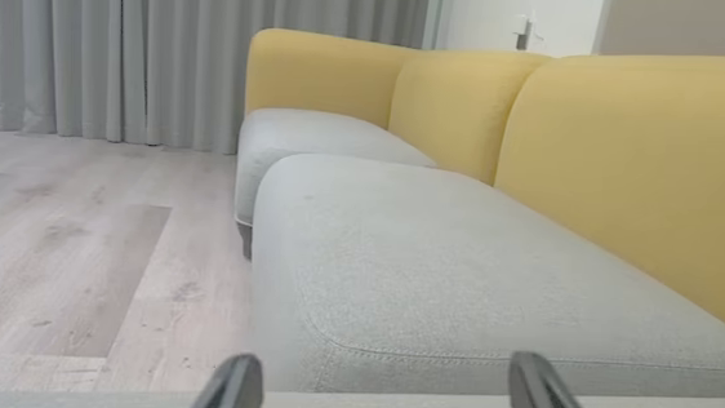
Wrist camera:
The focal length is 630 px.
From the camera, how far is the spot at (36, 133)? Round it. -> The camera is 338 centimeters from the spot at (36, 133).
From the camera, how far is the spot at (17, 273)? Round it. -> The camera is 148 centimeters from the spot at (17, 273).
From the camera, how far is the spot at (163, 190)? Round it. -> The camera is 250 centimeters from the spot at (163, 190).
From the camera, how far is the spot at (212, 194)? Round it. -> The camera is 252 centimeters from the spot at (212, 194).
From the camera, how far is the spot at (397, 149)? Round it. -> The camera is 196 centimeters from the spot at (397, 149).
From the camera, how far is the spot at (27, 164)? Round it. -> The camera is 264 centimeters from the spot at (27, 164).
